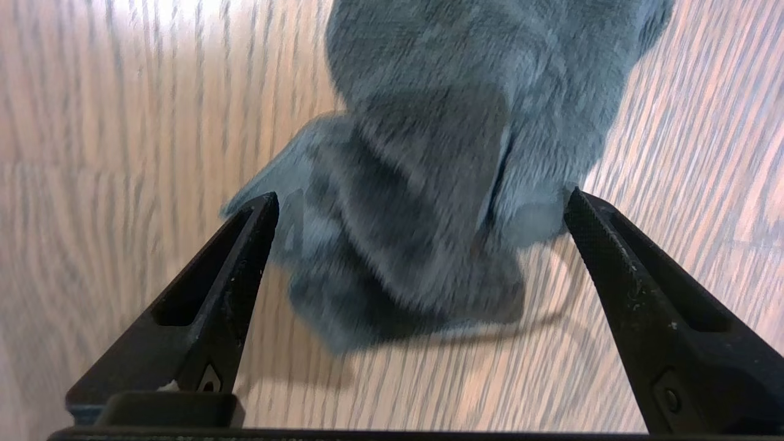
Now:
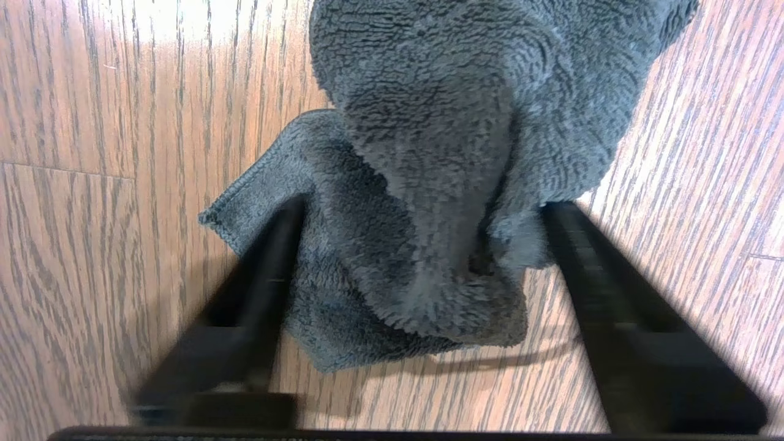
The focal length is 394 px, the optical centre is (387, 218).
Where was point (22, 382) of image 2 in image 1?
[49, 371]
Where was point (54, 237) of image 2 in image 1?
[79, 234]
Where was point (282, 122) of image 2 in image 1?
[294, 124]
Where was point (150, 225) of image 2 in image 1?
[170, 221]
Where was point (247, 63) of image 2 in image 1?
[261, 70]
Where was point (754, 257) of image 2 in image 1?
[726, 243]
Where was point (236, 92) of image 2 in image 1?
[251, 96]
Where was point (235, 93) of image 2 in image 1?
[251, 98]
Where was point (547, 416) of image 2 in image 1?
[540, 394]
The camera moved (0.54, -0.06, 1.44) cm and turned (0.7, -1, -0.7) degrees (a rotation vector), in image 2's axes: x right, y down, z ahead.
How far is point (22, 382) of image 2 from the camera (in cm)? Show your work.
Same point in image 1: (49, 371)
Lens distortion: small
Corrected for the turn = (49, 371) rotated by (-0.7, 1, 0.7) degrees = (57, 370)
Disparity in x = 57 - 22 = 35 px
Pixels from centre = 57 - 387 = -330 px
Depth = (focal length · move right - pixels from centre · move ahead) / disparity = (394 · 0.54 - (-330) · 1.44) / 35 = (212.76 - (-475.2)) / 35 = 687.96 / 35 = 19.7 cm
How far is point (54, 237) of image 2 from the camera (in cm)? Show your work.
Same point in image 1: (79, 234)
Lens distortion: small
Corrected for the turn = (79, 234) rotated by (-0.7, 1, 0.7) degrees = (90, 235)
Disparity in x = 90 - 54 = 36 px
Pixels from centre = 90 - 387 = -297 px
Depth = (focal length · move right - pixels from centre · move ahead) / disparity = (394 · 0.54 - (-297) · 1.44) / 36 = (212.76 - (-427.68)) / 36 = 640.44 / 36 = 17.8 cm
